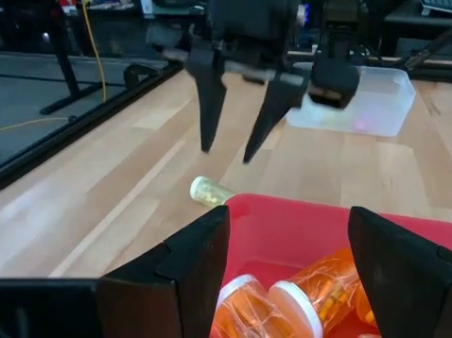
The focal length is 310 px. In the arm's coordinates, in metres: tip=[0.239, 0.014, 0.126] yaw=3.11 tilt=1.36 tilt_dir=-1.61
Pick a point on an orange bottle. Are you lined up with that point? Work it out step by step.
Orange bottle: at (250, 318)
Where the gripper would land if lowered straight down: below the picture
Offset right in the picture ≈ -0.014 m
Offset up in the picture ≈ 0.024 m
Picture right, in the arm's axes = (cos(yaw), sin(yaw)) = (cos(3.11), sin(3.11)) = (-1.000, 0.032)
Picture up, in the arm's axes = (-sin(yaw), cos(yaw)) = (-0.032, -1.000)
Move = offset right × picture right + offset up × picture up = -0.014 × (-1.000, 0.032) + 0.024 × (-0.032, -1.000) = (0.013, -0.024) m
New position = tip + move = (0.239, 0.014) + (0.013, -0.024) = (0.252, -0.010) m
Length of the move = √(0.013² + (-0.024)²) = 0.027 m
Lined up (within 0.02 m)? 0.027 ≥ 0.02, so no
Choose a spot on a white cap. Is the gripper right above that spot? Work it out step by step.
White cap: at (289, 298)
Where the gripper would land if lowered straight down: below the picture
Offset right in the picture ≈ 0.010 m
Offset up in the picture ≈ 0.033 m
Picture right, in the arm's axes = (cos(yaw), sin(yaw)) = (cos(3.11), sin(3.11)) = (-1.000, 0.032)
Picture up, in the arm's axes = (-sin(yaw), cos(yaw)) = (-0.032, -1.000)
Move = offset right × picture right + offset up × picture up = 0.010 × (-1.000, 0.032) + 0.033 × (-0.032, -1.000) = (-0.011, -0.033) m
New position = tip + move = (0.239, 0.014) + (-0.011, -0.033) = (0.228, -0.019) m
Length of the move = √((-0.011)² + (-0.033)²) = 0.035 m
Lined up (within 0.02 m)? 0.035 ≥ 0.02, so no
